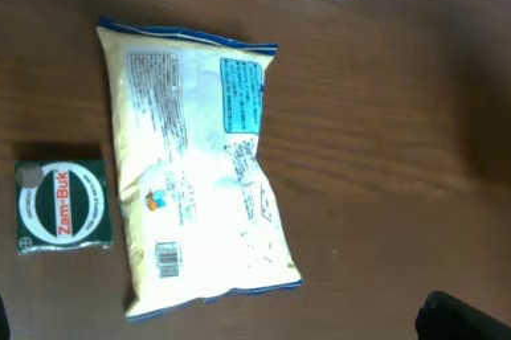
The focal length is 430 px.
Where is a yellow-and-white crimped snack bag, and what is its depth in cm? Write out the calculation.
Pixel: (193, 179)
Edges: (185, 30), (214, 297)
Apparent size = sqrt((214 - 185)^2 + (297 - 30)^2) = 269 px
Actual size ≈ 19.6 cm
Distance = focal length * actual size / apparent size = 430 * 19.6 / 269 = 31.3 cm
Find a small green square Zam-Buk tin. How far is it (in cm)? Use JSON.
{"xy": [61, 204], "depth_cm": 29.3}
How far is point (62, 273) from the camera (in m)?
0.31
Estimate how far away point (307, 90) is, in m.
0.41
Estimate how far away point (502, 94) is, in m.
0.50
